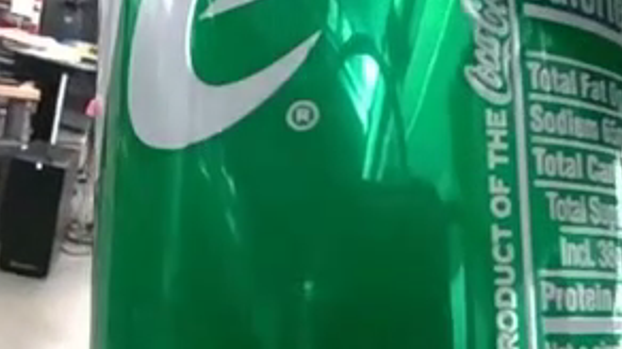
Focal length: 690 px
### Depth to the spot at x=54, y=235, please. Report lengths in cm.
Around 333.7 cm.

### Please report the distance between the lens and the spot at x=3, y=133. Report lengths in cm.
Around 380.6 cm.

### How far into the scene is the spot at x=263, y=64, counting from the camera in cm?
Around 6.3 cm.

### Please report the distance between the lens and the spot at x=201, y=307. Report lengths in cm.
Around 5.9 cm.

